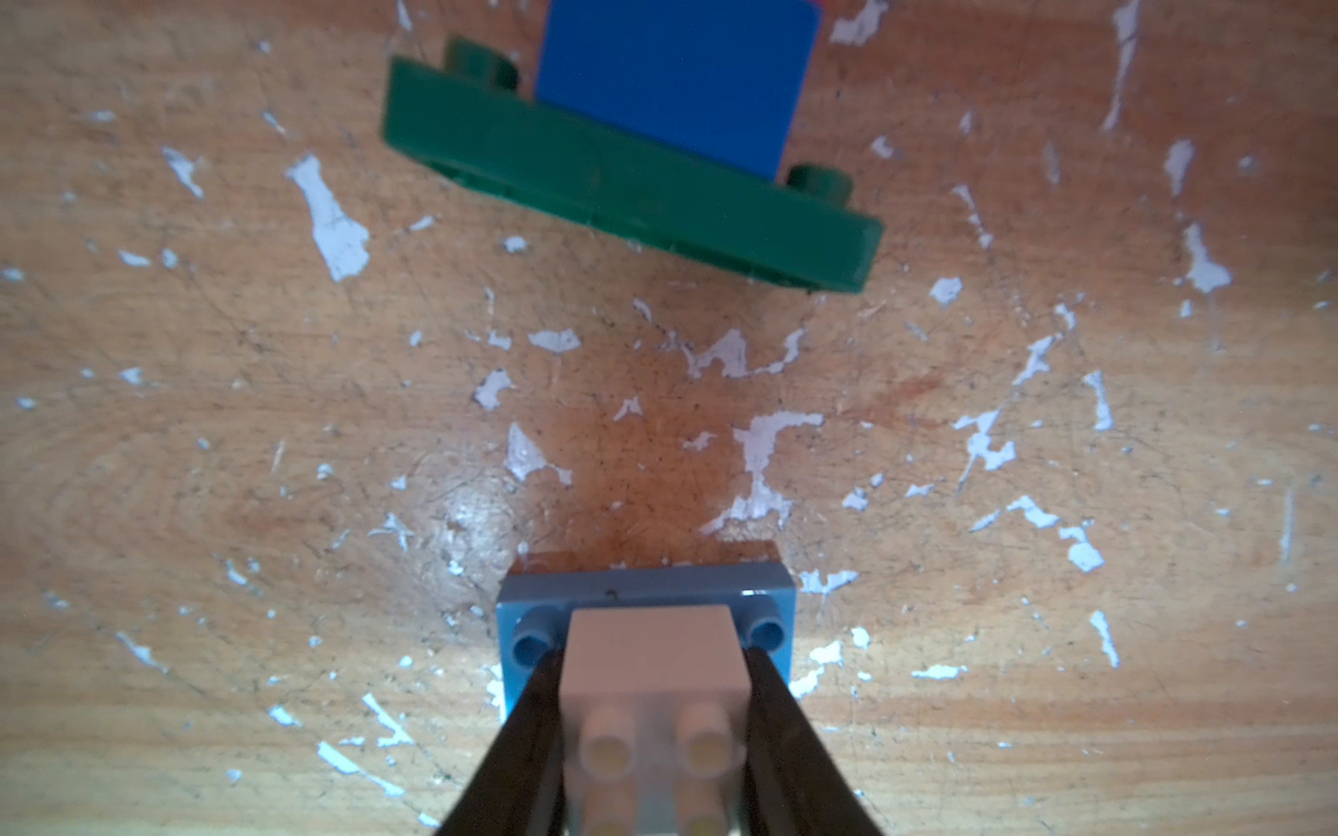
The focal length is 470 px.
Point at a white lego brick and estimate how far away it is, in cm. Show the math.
Location: (652, 692)
Endpoints: (562, 720), (745, 720)
Apparent size = 745 - 562 = 183 px
True size ≈ 2.9 cm
Distance from the camera = focal length × true size / apparent size = 470 × 2.9 / 183 = 7.4 cm
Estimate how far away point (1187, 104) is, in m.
0.09
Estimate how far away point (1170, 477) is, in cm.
11.3
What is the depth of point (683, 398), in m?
0.10
